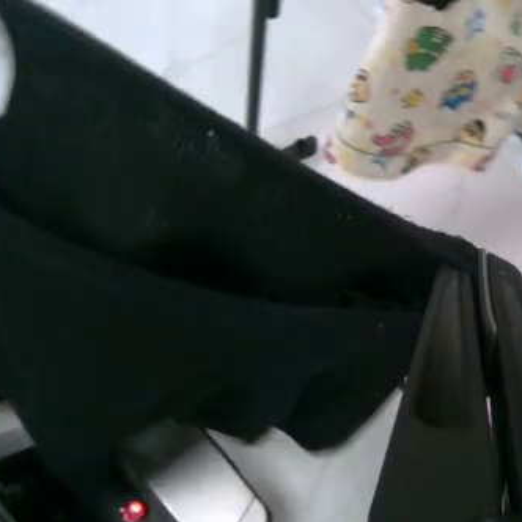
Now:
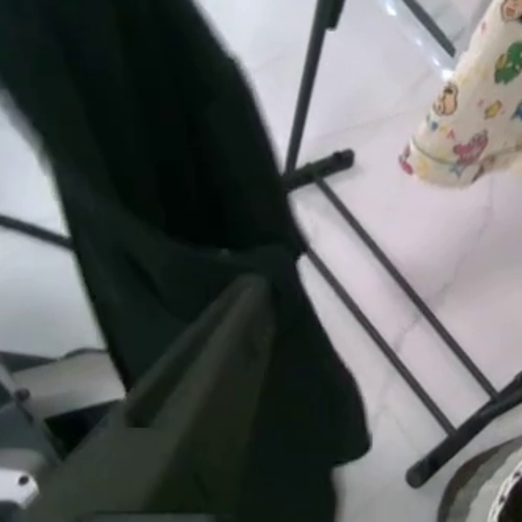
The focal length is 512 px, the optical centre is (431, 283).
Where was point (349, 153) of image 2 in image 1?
[312, 140]
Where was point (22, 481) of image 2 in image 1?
out of view
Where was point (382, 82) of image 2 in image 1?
[343, 59]
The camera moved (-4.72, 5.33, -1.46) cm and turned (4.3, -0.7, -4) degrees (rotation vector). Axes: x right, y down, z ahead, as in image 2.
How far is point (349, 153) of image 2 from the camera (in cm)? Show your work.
Same point in image 1: (312, 140)
Lens distortion: small
With the camera's turn undone = (312, 140) rotated by (-4.3, 0.7, 4) degrees = (329, 173)
Disparity in x = 329 − 349 = -20 px
Pixels from centre = 329 − 431 = -102 px
Depth = (focal length × move right − pixels from centre × move ahead) / disparity = (512 × (-4.72) − (-102) × (-1.46)) / (-20) = (-2416.64 − 148.92) / (-20) = -2565.56 / (-20) = 128.3 cm
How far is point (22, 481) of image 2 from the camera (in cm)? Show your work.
Same point in image 1: out of view, so can't triangulate
Estimated depth ≈ 40.7 cm
